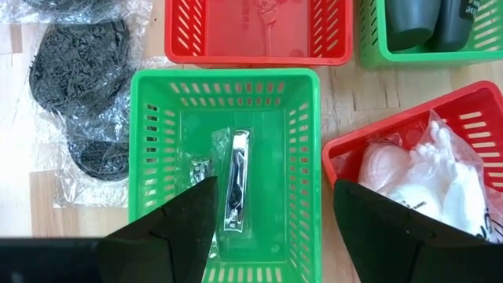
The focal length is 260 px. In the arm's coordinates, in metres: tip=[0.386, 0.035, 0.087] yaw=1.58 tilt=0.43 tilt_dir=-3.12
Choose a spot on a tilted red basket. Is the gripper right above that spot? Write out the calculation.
Tilted red basket: at (479, 103)
Going straight down, the gripper lands at: (265, 175)
Error right in the picture ≈ 0.132 m
Error up in the picture ≈ 0.047 m
Picture right, in the arm's axes = (cos(yaw), sin(yaw)) = (cos(1.58), sin(1.58)) = (-0.009, 1.000)
Picture up, in the arm's axes = (-sin(yaw), cos(yaw)) = (-1.000, -0.009)
Move = error right × picture right + error up × picture up = 0.132 × (-0.009, 1.000) + 0.047 × (-1.000, -0.009) = (-0.048, 0.132) m
New position = tip + move = (0.386, 0.035) + (-0.048, 0.132) = (0.338, 0.167) m
Length of the move = √((-0.048)² + 0.132²) = 0.140 m
Lined up (within 0.02 m)? 0.140 ≥ 0.02, so no
